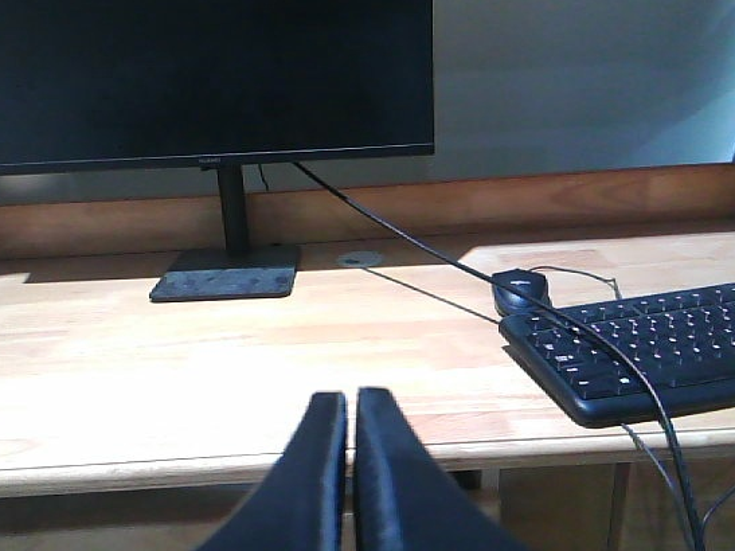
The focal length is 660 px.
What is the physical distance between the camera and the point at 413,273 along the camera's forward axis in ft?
2.834

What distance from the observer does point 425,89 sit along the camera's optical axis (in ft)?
2.600

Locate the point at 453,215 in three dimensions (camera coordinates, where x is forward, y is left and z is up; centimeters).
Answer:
(100.5, -12.9, 9.0)

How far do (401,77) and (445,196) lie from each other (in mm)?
251

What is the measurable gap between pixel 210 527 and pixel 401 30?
564 millimetres

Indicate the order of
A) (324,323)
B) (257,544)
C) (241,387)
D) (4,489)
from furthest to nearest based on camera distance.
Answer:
(324,323)
(241,387)
(4,489)
(257,544)

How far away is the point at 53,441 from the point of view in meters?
0.540

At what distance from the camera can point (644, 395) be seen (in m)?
0.538

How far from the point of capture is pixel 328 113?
2.614 feet

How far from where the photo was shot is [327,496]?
8.3cm

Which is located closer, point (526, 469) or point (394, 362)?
point (526, 469)

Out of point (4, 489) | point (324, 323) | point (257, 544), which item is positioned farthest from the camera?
point (324, 323)

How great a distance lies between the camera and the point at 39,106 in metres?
0.769

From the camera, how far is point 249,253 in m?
0.932

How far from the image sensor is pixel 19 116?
2.524 ft

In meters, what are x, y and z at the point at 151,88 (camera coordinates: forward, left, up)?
(0.773, 0.252, 0.219)

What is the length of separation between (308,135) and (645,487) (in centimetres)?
51.8

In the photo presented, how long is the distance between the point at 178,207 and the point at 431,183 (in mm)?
375

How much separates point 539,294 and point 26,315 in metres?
0.591

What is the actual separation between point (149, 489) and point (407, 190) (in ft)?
1.918

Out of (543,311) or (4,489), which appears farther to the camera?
(543,311)

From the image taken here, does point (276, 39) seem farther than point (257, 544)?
Yes

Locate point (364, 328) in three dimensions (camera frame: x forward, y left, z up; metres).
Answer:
(0.716, 0.003, -0.057)
